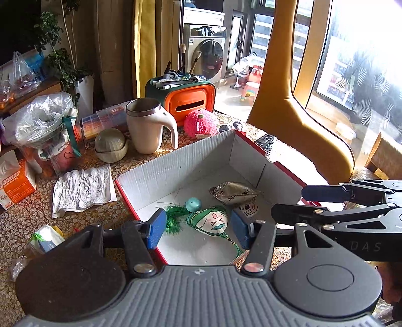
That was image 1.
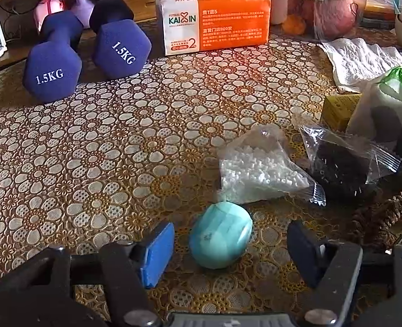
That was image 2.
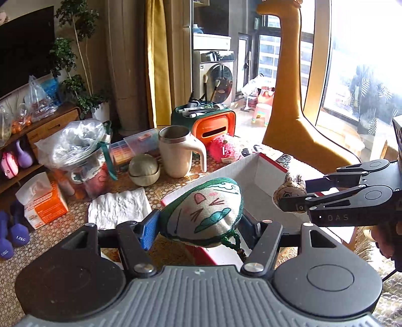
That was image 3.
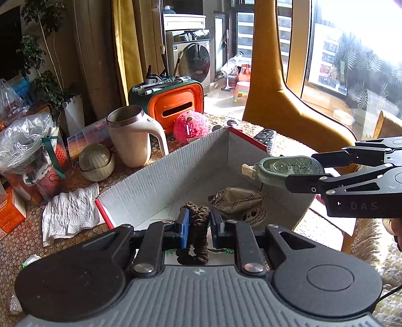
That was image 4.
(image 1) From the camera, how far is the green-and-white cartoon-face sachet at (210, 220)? The depth is 32.0 centimeters.
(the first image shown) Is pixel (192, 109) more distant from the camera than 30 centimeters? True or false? True
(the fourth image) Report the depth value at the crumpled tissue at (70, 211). About 34.5 centimeters.
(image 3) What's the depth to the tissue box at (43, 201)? 36.7 centimeters from the camera.
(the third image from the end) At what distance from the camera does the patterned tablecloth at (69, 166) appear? It's about 22.9 centimeters away.
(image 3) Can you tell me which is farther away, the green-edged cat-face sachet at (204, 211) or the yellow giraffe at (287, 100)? The more distant is the yellow giraffe.
